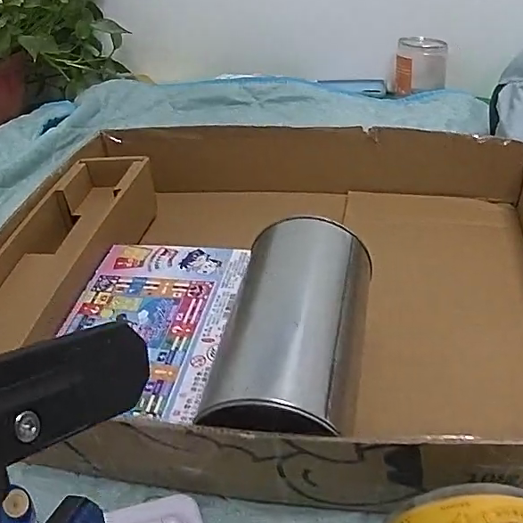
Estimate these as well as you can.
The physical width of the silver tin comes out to 7.3 cm.
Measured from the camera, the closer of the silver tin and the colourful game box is the silver tin.
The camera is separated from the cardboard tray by 35.5 cm.
